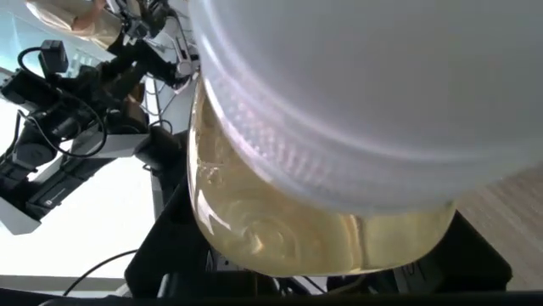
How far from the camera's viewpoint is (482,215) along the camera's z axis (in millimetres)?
325

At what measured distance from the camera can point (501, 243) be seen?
30.3cm

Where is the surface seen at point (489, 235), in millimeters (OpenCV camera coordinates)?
(253, 95, 313)

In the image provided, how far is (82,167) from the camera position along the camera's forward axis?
19.00 inches

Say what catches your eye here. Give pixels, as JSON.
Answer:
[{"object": "bottle", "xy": [340, 153]}]

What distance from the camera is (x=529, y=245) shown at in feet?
0.950

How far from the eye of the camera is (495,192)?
1.064 feet

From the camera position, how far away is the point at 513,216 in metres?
0.307

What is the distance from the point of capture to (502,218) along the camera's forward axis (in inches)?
12.27

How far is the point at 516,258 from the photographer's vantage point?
0.956 ft

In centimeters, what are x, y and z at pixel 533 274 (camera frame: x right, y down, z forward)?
(26.9, 12.6, 27.9)
